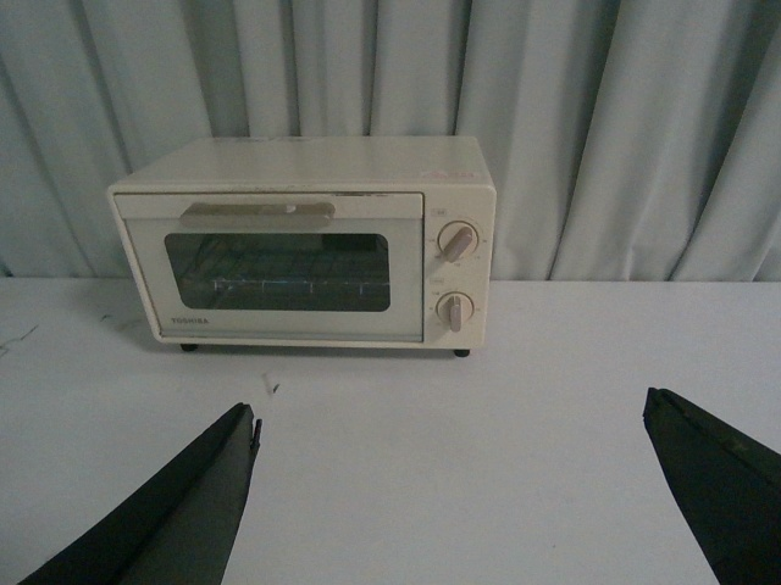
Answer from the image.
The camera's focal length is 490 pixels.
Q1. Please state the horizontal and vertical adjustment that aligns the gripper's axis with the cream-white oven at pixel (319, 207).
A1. Left 2.7 inches and down 2.7 inches

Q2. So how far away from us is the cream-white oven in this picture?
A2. 16.0 inches

